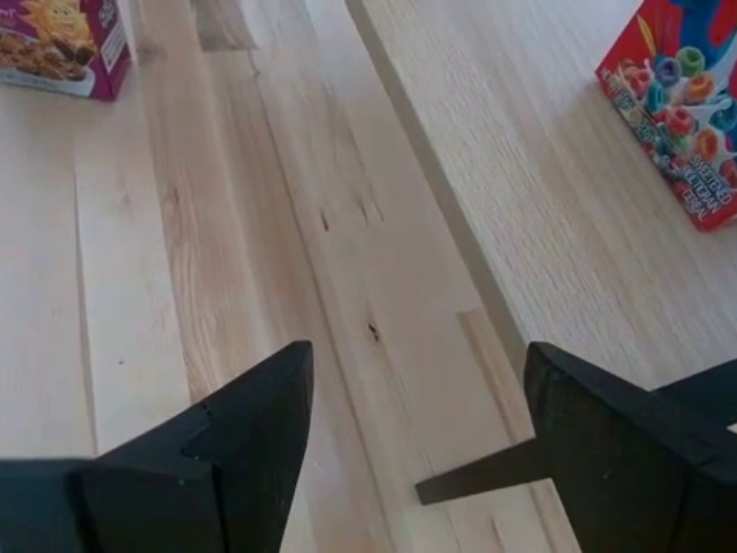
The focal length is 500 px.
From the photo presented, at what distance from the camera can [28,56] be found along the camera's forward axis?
296 millimetres

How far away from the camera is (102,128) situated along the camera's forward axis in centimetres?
31.7

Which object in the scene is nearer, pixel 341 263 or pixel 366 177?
pixel 341 263

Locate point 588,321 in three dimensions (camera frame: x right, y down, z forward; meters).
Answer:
(0.061, 0.013, 0.138)

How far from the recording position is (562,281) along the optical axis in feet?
0.47

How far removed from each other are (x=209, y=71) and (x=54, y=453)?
0.853 ft

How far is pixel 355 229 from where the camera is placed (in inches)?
12.38

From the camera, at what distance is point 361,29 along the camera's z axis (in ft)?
0.61

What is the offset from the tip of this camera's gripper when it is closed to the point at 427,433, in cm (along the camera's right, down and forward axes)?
(1.9, 6.4, 15.6)

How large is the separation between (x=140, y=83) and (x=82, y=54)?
4.6cm

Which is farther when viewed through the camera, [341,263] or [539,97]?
[341,263]

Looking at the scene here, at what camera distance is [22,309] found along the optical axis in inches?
10.14

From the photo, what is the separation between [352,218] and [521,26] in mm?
155

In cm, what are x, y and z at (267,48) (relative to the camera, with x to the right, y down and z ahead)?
(-7.5, -17.0, 37.5)

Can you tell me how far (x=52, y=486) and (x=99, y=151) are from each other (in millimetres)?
323

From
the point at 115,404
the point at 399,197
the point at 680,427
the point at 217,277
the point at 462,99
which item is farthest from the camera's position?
the point at 399,197

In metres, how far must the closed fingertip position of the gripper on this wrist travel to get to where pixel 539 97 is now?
0.12

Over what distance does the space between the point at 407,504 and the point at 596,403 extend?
194 millimetres

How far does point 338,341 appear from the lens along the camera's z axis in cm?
27.9

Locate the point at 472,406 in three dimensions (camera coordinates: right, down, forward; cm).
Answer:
(5.7, 7.2, 27.5)

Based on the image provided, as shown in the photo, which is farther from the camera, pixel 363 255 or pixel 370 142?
pixel 370 142

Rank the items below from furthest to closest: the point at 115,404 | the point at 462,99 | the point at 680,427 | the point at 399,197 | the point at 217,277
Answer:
the point at 399,197
the point at 217,277
the point at 115,404
the point at 462,99
the point at 680,427

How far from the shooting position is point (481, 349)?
29.1 centimetres

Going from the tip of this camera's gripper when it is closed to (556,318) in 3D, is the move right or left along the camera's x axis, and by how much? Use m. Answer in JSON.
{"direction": "right", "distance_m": 0.040}

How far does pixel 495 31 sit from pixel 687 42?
67 millimetres

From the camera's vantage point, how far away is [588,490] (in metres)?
0.08

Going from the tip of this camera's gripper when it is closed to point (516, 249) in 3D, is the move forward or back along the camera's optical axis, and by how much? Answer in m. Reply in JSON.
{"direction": "forward", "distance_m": 0.036}
